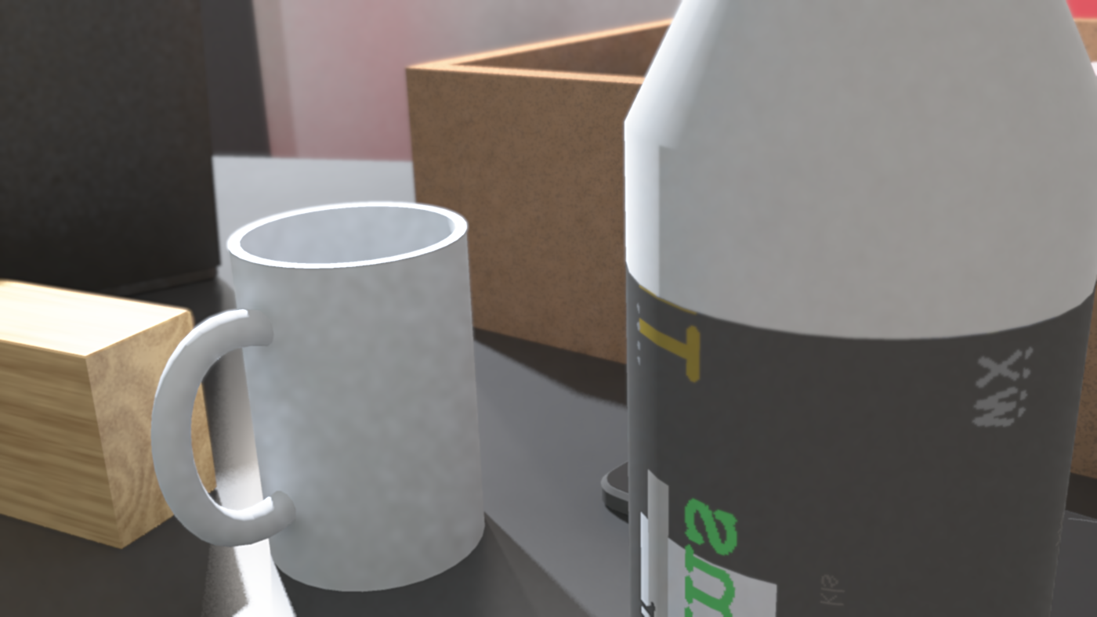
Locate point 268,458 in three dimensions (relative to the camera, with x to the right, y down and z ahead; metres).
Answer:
(-0.081, 0.043, 0.320)

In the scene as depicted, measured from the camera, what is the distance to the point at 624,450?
400 millimetres

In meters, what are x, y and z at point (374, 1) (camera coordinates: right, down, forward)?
(-0.575, -1.011, 3.654)

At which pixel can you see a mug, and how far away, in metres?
(342,397), 0.301 metres

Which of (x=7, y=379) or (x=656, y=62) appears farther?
(x=7, y=379)

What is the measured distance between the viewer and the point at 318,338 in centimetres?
29.6

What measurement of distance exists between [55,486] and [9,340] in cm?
4.9

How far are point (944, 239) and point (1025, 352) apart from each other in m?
0.021

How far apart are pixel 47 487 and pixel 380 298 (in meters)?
0.144

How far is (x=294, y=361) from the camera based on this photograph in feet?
0.985

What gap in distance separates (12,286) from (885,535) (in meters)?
0.341

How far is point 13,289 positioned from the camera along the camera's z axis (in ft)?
1.278

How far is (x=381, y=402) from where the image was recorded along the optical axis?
0.997ft

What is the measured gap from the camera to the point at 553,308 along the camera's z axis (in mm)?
493

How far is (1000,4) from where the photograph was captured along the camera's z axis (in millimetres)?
136

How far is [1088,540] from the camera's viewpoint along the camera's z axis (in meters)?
0.319

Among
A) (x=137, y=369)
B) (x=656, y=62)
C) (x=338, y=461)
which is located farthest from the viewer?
(x=137, y=369)

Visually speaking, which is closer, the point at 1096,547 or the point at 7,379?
the point at 1096,547
